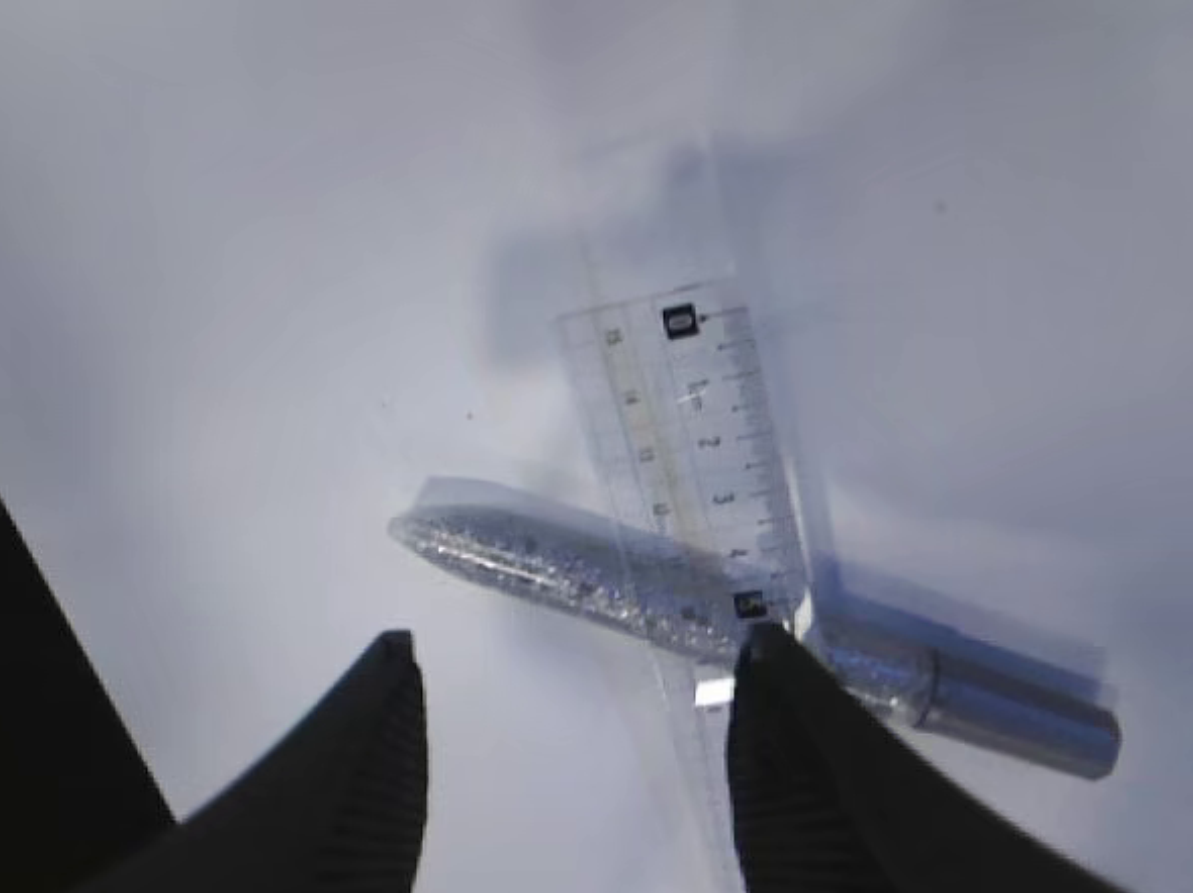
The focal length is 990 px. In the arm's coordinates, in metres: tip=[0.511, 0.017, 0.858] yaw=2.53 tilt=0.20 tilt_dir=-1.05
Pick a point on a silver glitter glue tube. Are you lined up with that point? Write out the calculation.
Silver glitter glue tube: at (597, 570)
Where the gripper would land: (628, 470)
Gap right in the image ≈ -0.005 m
Gap up in the image ≈ -0.019 m
Image right, in the arm's axes = (cos(yaw), sin(yaw)) = (cos(2.53), sin(2.53)) = (-0.819, 0.574)
Image up, in the arm's axes = (-sin(yaw), cos(yaw)) = (-0.574, -0.819)
Move = gap right × image right + gap up × image up = -0.005 × (-0.819, 0.574) + (-0.019) × (-0.574, -0.819) = (0.015, 0.013) m
Goal = tip + move = (0.511, 0.017) + (0.015, 0.013) = (0.526, 0.030) m
Length of the move = √(0.015² + 0.013²) = 0.01985 m
Lined up (within 0.02 m)? 0.01985 < 0.02, so yes
